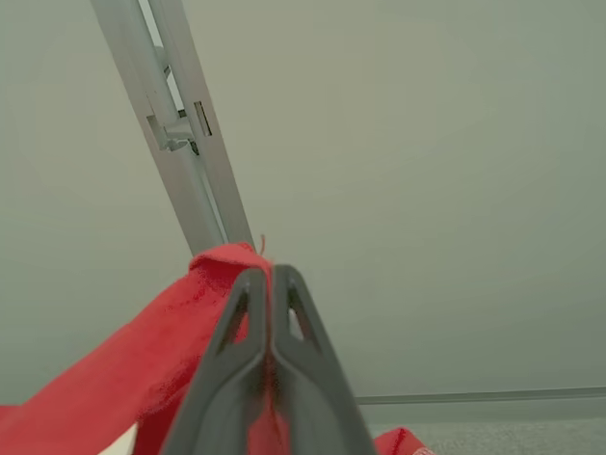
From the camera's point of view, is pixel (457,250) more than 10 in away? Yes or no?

yes

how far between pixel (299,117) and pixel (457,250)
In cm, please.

roughly 20.9 cm

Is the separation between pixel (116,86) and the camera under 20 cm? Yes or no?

no

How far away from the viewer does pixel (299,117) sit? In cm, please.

Looks like 45.1 cm.

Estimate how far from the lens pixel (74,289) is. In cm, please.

Roughly 54.9 cm from the viewpoint.

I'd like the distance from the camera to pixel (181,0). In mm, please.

409 mm from the camera.

